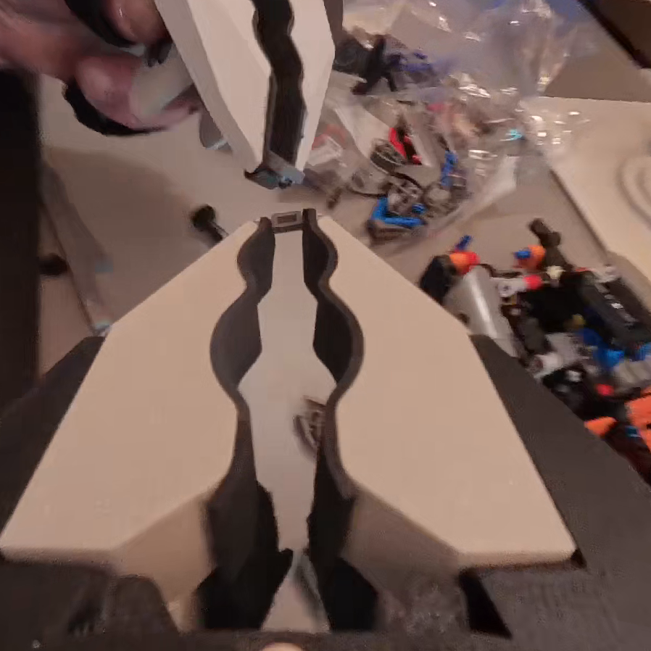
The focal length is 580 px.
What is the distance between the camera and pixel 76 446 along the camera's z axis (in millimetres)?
75

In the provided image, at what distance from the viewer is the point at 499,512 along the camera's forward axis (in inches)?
2.80

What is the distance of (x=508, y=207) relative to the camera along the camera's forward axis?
1.223 feet

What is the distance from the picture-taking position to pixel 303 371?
269mm

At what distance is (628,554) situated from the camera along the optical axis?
0.07 m

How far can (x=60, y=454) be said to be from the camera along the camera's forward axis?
2.89 inches

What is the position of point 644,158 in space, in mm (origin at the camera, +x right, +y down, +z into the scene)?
(228, -124, 430)

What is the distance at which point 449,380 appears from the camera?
89 millimetres

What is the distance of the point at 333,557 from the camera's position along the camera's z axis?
21.8cm

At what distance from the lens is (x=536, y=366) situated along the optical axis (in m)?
0.25
